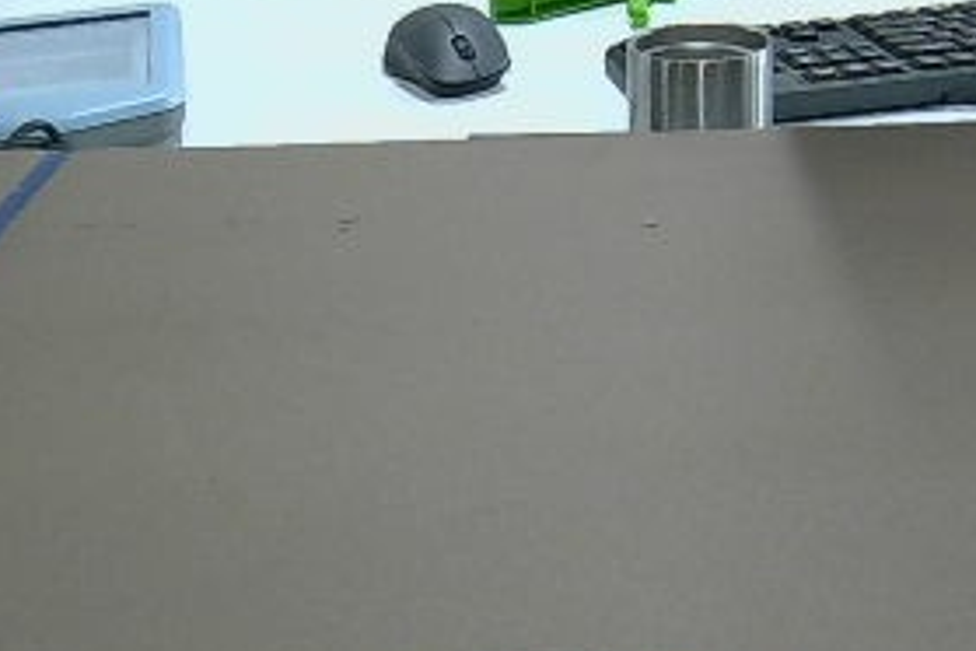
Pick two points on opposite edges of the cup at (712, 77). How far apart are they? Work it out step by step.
Actual span: about 5.4 cm
Edges: (627, 77), (767, 77)
Span in pixels = 767 - 627 = 140 px
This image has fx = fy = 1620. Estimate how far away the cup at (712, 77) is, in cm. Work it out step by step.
Depth = focal length * actual span / span in pixels = 1620 * 5.4 / 140 = 62.5 cm
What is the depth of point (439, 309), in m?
0.48
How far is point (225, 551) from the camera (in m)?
0.37
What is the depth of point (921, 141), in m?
0.58
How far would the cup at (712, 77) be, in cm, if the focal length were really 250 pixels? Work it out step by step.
Depth = focal length * actual span / span in pixels = 250 * 5.4 / 140 = 9.6 cm
